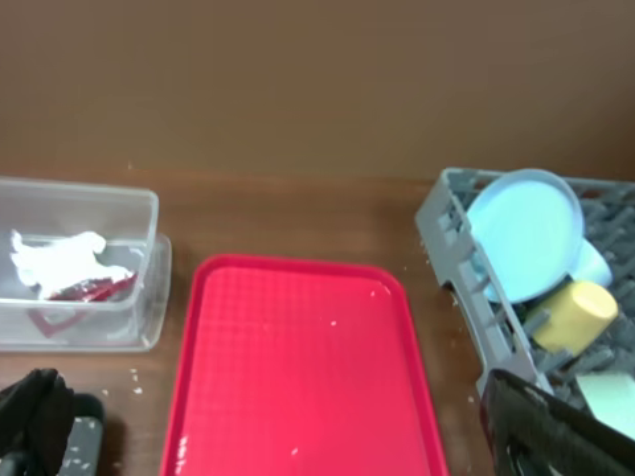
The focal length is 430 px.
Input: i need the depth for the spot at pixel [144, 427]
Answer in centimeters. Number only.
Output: 45
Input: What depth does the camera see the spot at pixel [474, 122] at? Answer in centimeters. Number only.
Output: 77
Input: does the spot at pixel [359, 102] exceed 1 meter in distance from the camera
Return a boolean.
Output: false
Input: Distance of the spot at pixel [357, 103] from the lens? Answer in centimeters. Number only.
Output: 71
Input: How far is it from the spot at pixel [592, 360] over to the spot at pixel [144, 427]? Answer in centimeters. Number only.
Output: 53
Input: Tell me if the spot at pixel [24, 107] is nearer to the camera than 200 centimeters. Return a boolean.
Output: true
